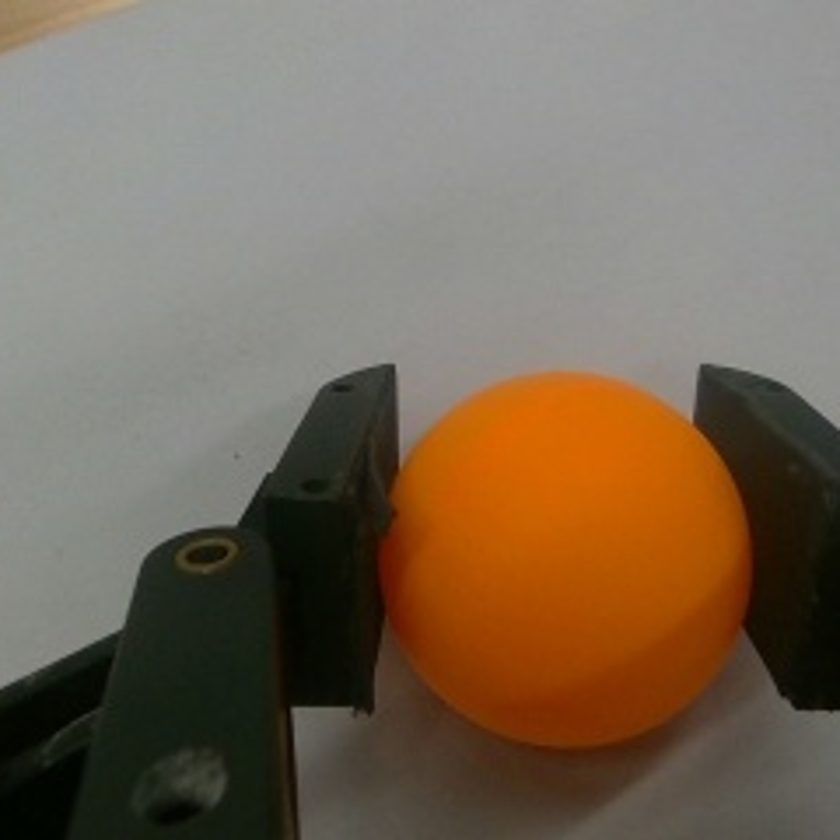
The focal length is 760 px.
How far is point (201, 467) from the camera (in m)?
0.116
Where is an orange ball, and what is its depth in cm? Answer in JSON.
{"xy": [561, 561], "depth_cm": 6.8}
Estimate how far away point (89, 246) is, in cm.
13.8
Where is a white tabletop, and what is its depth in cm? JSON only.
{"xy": [775, 211], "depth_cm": 13.9}
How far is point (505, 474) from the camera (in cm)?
7.1
